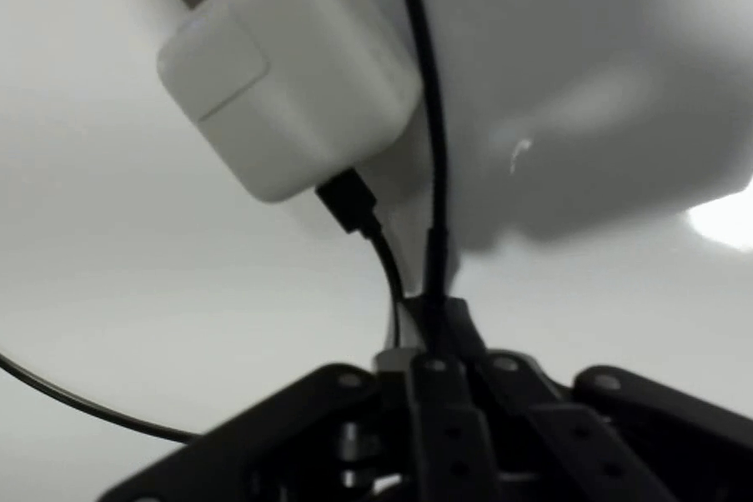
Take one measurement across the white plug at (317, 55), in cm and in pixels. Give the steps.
True span ≈ 4.7 cm
Edge pixels: (209, 142), (377, 8)
Apparent span = √((377 - 209)² + (142 - 8)²) = 215 px
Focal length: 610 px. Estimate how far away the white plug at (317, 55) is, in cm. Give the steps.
Distance from the camera = focal length × true span / apparent span = 610 × 4.7 / 215 = 13.3 cm
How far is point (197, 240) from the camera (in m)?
0.205
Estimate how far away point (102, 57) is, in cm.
17.4
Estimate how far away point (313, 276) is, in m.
0.199
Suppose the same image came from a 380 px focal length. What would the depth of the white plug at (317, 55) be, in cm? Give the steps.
Distance from the camera = focal length × true span / apparent span = 380 × 4.7 / 215 = 8.3 cm
